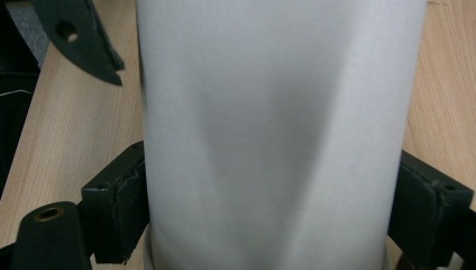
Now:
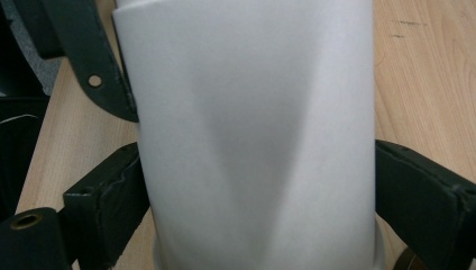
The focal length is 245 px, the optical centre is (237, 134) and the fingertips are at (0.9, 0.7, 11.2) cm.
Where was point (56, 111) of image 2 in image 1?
[48, 84]
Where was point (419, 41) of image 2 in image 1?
[437, 22]
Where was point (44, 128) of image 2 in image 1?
[35, 102]
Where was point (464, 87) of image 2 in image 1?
out of view
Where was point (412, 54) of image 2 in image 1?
[429, 35]
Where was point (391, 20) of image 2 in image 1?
out of view
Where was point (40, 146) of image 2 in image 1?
[31, 120]
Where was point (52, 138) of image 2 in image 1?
[43, 112]
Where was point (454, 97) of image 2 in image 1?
[471, 83]
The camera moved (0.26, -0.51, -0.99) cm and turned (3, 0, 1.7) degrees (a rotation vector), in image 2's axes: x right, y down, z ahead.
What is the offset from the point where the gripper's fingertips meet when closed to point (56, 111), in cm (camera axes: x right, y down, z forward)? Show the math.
In image 1: (48, 84)
Lens distortion: small
With the camera's turn undone = (48, 84) rotated by (-3, 0, -1.7) degrees = (48, 103)
Parallax in x = 48 - 56 = -8 px, too small to triangulate
Depth by eye ≈ 16.6 cm
Right of the camera = (x - centre x) * depth / focal length = (56 - 237) * 16.6 / 245 = -12.3 cm
Down from the camera = (y - centre y) * depth / focal length = (111 - 134) * 16.6 / 245 = -1.6 cm
From the fingertips = (right, down, depth) - fingertips = (-12.3, -1.6, 16.6) - (0.9, 0.7, 11.2) = (-13.2, -2.3, 5.4) cm
Between the fingers? no
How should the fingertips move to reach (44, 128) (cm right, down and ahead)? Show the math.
In image 1: (35, 102)
Lens distortion: small
With the camera's turn undone = (35, 102) rotated by (-3, 0, -1.7) degrees = (35, 121)
Parallax in x = 35 - 44 = -9 px, too small to triangulate
Depth by eye ≈ 16.0 cm
Right of the camera ≈ -12.8 cm
Down from the camera ≈ -0.4 cm
From the fingertips = (right, down, depth) - fingertips = (-12.8, -0.4, 16.0) - (0.9, 0.7, 11.2) = (-13.7, -1.1, 4.8) cm
Between the fingers? no
